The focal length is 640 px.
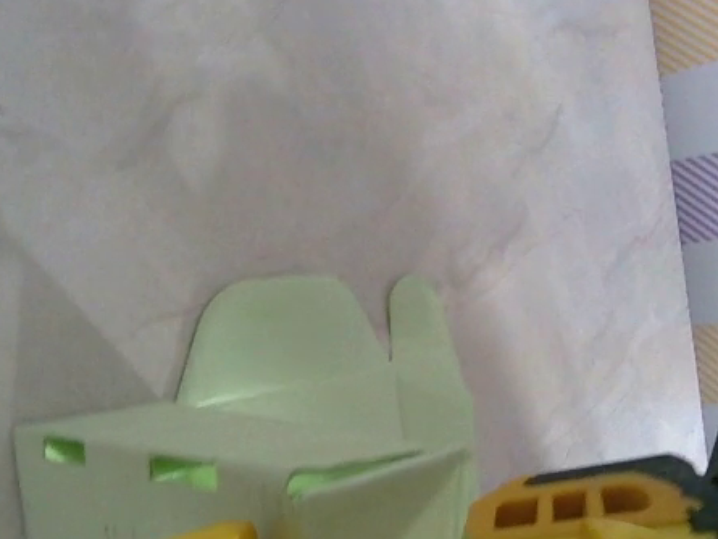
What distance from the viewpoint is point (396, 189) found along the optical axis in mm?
276

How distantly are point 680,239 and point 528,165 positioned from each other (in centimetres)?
30.8

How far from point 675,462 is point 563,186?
291mm

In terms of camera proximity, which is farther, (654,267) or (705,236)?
(705,236)

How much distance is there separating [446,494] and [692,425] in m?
0.57

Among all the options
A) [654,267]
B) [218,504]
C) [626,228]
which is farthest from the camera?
[654,267]

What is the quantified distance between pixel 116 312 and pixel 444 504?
11.3cm

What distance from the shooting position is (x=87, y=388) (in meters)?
0.17

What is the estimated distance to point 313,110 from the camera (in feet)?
0.81

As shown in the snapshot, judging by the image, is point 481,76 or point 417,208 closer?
point 417,208

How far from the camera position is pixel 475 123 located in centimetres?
33.1

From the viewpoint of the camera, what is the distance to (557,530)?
126 mm

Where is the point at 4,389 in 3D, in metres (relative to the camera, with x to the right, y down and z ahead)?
(-0.085, 0.029, 0.156)

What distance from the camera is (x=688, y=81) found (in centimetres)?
62.8

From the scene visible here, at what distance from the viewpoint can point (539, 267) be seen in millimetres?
369

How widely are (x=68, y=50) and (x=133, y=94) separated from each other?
0.02m

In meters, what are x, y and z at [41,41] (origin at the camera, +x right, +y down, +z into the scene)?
(-0.082, -0.059, 0.175)

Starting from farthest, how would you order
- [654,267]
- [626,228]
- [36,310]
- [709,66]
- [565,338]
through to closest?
1. [709,66]
2. [654,267]
3. [626,228]
4. [565,338]
5. [36,310]

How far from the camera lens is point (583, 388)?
397 mm

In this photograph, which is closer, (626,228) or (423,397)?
(423,397)

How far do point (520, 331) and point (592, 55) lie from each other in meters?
0.24

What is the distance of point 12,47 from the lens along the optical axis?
0.17m

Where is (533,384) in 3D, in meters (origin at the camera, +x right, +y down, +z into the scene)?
(0.098, 0.065, 0.347)
